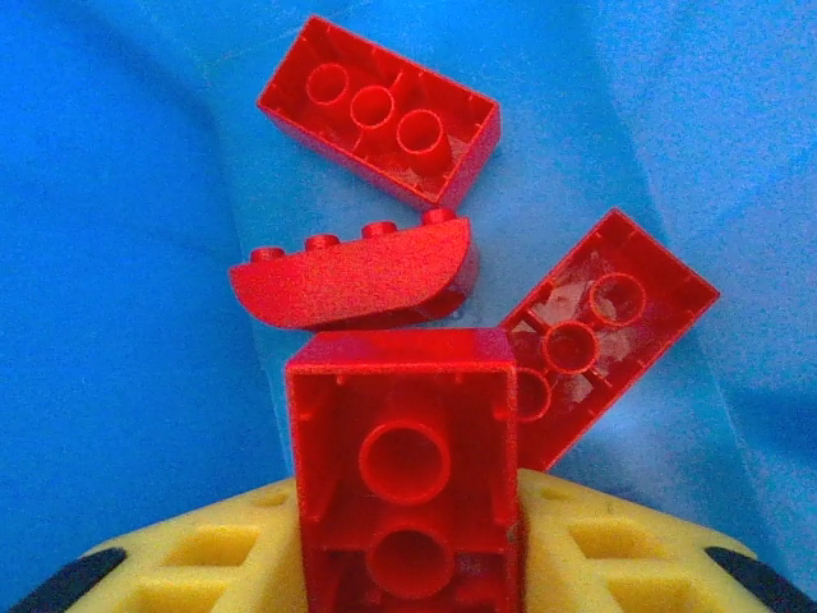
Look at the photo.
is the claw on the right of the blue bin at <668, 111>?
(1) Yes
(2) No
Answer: (2)
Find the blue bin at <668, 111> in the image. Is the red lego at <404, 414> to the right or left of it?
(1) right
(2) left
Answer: (2)
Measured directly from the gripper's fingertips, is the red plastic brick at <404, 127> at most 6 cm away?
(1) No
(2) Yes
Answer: (1)
